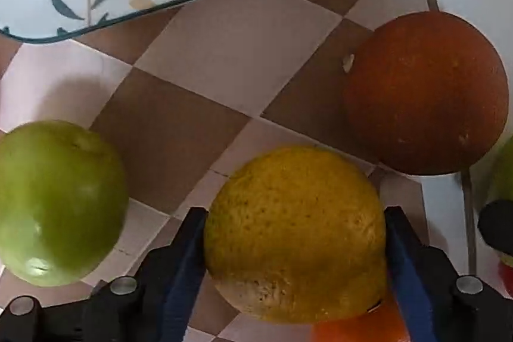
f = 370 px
Which direction would be a mistaken instruction for sliding from the lemon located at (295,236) over to the green apple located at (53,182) in this image, left or right?

right

Would sliding the green apple rightward in the image start closing the horizontal gap to the lemon?

yes

If objects were handed over in order from the top of the image to the bottom, which of the green apple or the lemon would be handed over last?

the lemon

